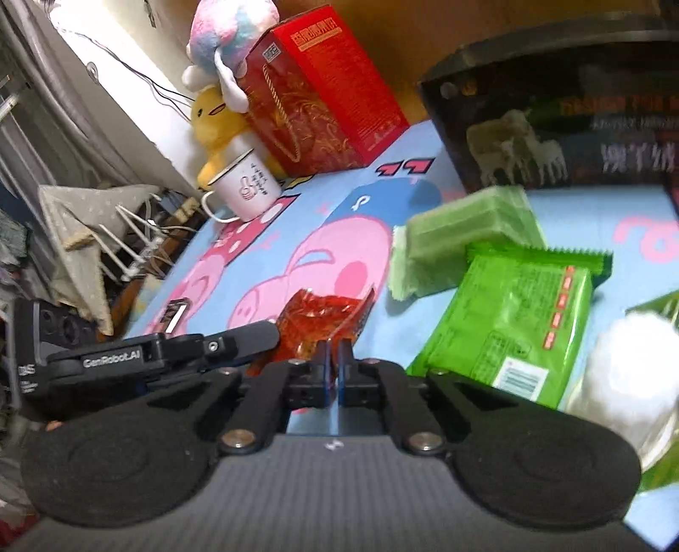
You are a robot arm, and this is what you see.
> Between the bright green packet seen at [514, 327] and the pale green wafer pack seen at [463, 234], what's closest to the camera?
bright green packet
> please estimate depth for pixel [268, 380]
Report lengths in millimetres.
84
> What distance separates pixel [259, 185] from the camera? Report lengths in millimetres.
440
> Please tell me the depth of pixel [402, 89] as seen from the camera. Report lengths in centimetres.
36.0
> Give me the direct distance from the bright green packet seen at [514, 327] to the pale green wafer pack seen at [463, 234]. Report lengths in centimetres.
6.2
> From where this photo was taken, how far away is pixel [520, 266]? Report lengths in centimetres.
10.9
